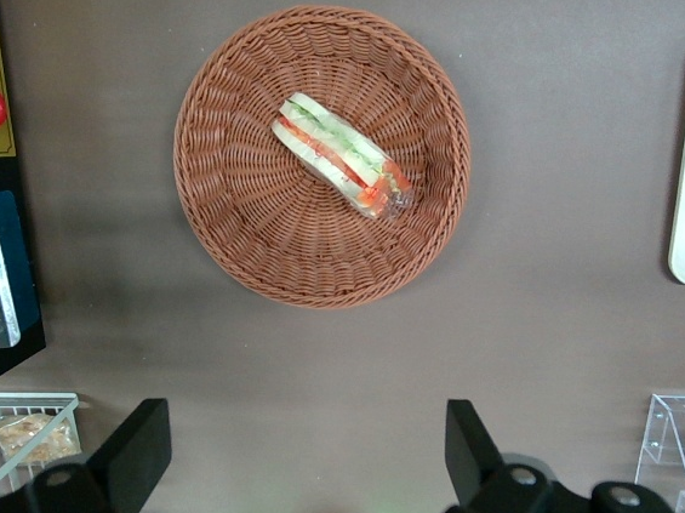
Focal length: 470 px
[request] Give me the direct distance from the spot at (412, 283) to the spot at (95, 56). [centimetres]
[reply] Estimated: 42 centimetres.
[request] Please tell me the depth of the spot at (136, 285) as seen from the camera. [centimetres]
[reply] Estimated at 57 centimetres.
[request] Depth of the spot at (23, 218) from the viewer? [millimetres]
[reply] About 545 millimetres.
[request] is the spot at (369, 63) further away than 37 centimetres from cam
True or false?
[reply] true
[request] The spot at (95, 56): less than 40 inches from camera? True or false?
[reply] true
